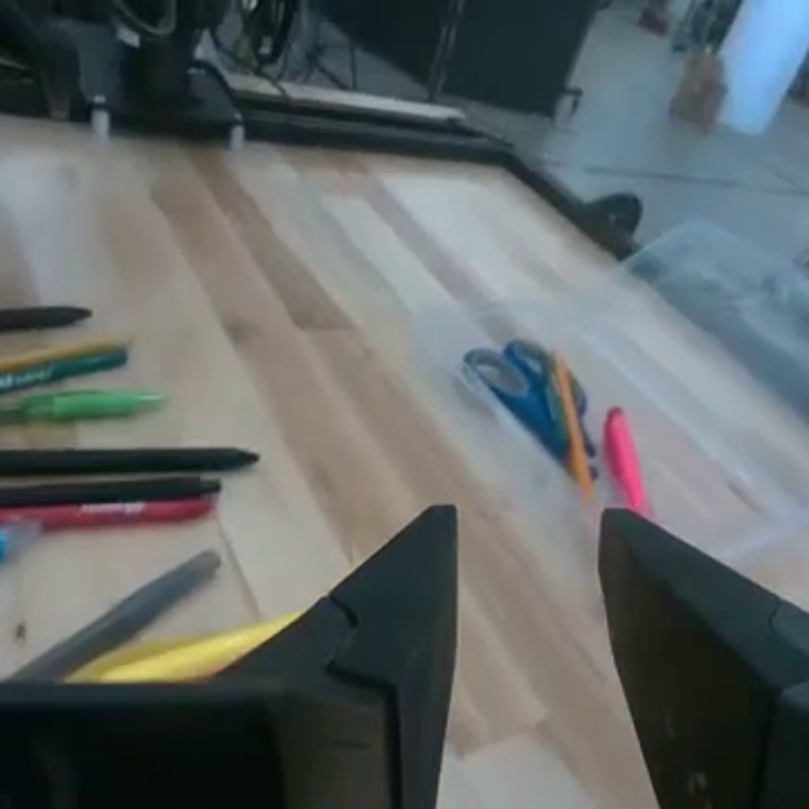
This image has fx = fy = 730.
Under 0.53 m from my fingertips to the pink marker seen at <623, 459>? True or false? true
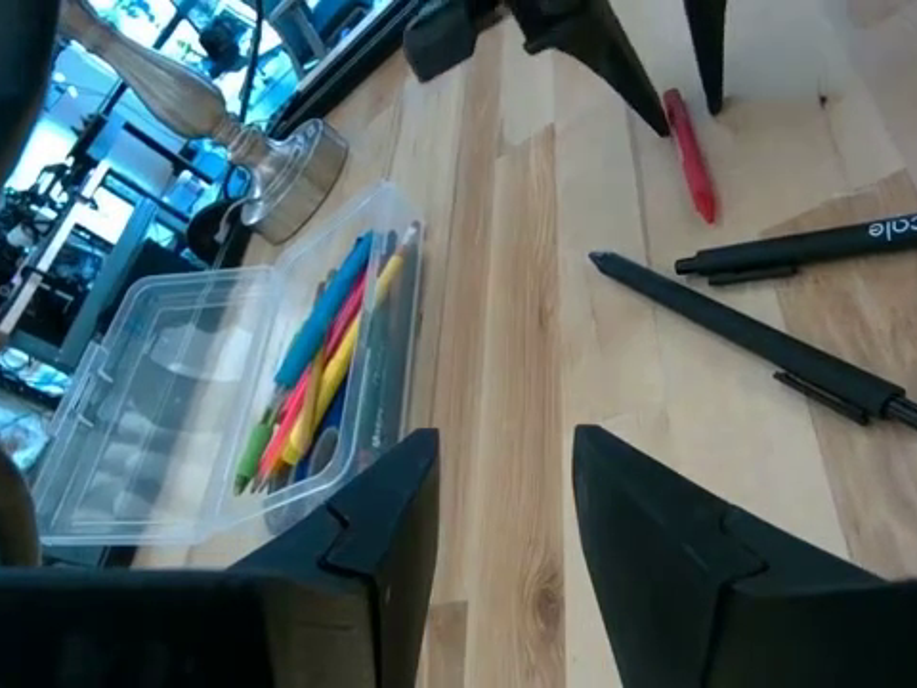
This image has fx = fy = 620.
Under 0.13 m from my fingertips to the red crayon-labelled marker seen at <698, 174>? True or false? false
